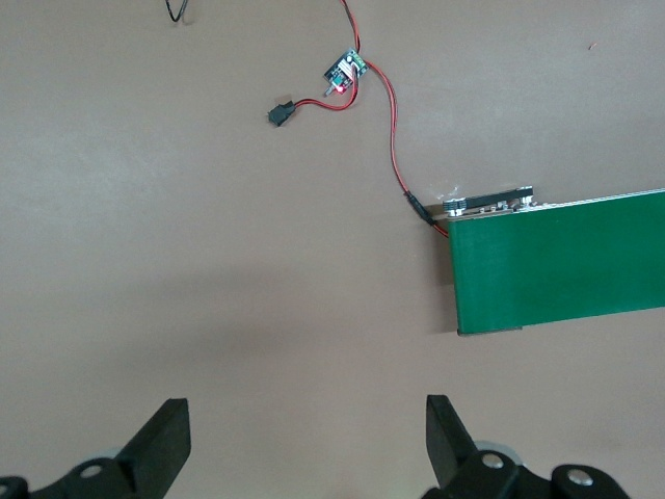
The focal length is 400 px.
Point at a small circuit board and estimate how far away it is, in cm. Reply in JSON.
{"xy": [340, 73], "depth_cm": 53.0}
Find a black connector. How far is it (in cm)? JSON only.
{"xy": [283, 111], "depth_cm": 53.7}
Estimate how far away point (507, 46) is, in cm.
52.6
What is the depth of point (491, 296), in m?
0.512
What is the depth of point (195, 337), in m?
0.608
